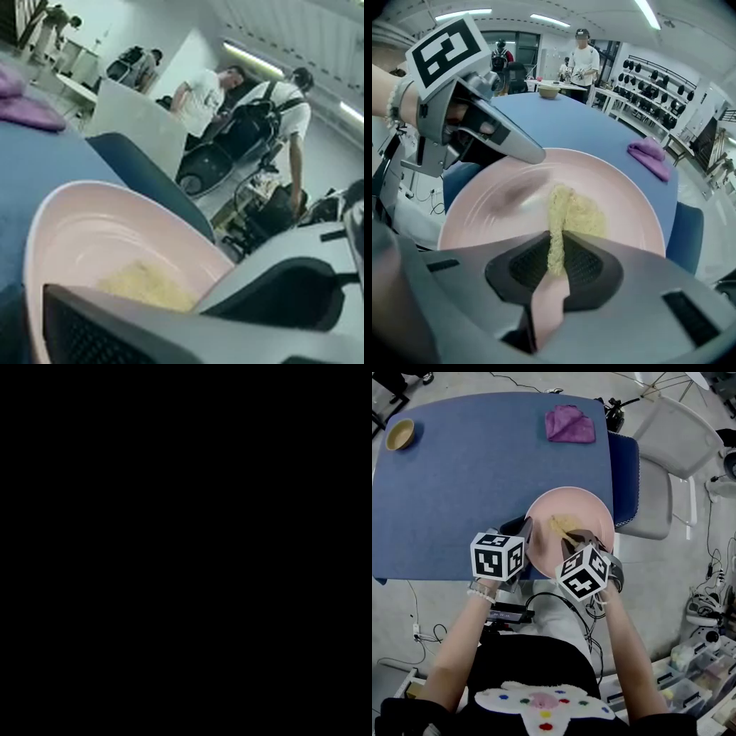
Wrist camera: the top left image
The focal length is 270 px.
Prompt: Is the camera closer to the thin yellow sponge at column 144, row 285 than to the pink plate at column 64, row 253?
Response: no

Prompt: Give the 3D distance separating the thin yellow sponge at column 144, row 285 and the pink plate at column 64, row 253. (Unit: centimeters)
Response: ~6.2 centimeters

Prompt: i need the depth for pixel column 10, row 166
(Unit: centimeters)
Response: Roughly 20.0 centimeters.

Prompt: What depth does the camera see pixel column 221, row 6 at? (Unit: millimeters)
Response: Approximately 3669 millimeters.

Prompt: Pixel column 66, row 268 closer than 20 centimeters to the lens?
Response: yes

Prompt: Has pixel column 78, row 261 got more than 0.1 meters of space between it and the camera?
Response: yes

